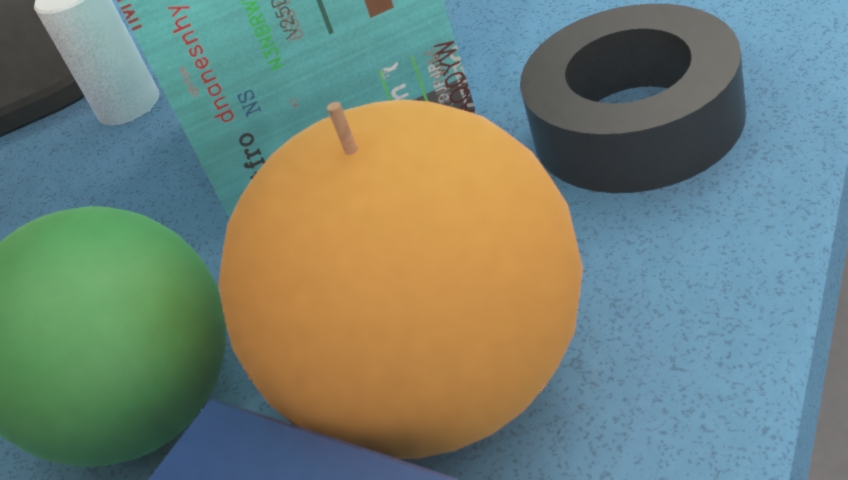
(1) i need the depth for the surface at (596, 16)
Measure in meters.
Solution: ~0.298 meters.
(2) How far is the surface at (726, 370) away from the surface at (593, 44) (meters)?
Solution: ~0.104 meters.
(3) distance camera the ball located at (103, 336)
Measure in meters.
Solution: ~0.215 meters.
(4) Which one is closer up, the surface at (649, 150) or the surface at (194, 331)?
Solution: The surface at (194, 331).
